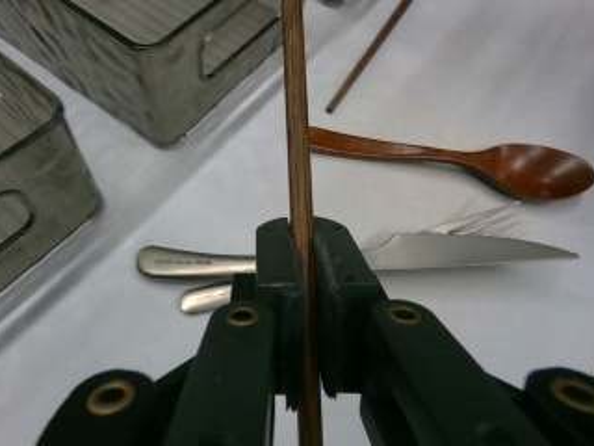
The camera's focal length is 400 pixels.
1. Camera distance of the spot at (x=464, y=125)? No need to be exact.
11 in
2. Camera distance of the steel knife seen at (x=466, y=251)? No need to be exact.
9 in
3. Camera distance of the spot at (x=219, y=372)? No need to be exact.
2 in
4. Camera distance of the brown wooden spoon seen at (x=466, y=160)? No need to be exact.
10 in
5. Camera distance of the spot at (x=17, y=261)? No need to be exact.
7 in
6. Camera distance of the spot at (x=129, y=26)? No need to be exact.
11 in
